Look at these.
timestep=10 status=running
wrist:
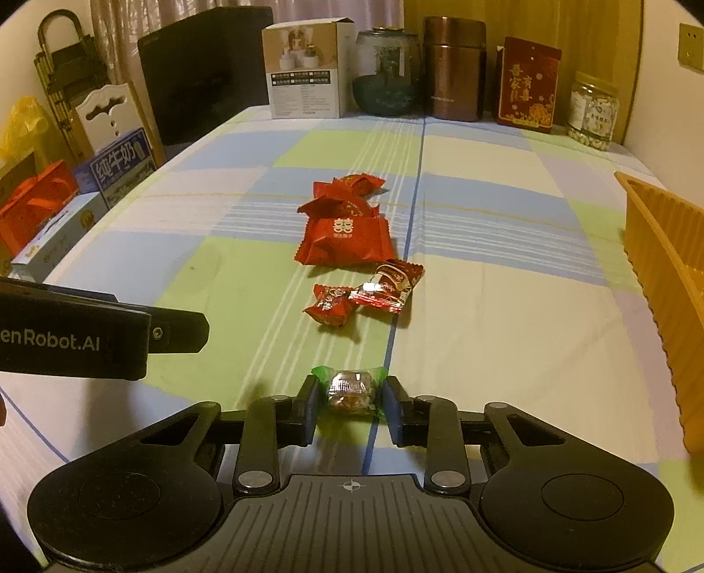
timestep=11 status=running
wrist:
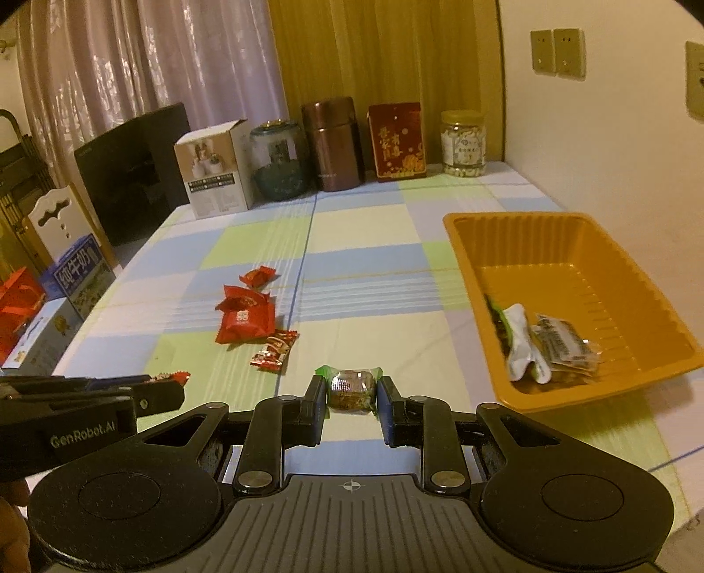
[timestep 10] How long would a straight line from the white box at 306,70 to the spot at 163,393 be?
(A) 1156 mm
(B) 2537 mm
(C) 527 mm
(C) 527 mm
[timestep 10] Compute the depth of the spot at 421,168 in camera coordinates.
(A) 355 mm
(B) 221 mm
(A) 355 mm
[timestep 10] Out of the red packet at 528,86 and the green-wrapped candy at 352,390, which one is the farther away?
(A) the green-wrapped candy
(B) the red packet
(B) the red packet
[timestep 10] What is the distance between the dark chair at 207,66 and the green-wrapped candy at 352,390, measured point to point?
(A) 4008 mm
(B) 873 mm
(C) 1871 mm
(B) 873 mm
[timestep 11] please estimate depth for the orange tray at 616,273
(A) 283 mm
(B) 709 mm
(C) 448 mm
(A) 283 mm
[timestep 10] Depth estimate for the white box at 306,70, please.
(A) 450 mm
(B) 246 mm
(A) 450 mm
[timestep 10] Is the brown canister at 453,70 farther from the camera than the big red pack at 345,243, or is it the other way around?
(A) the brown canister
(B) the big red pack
(A) the brown canister
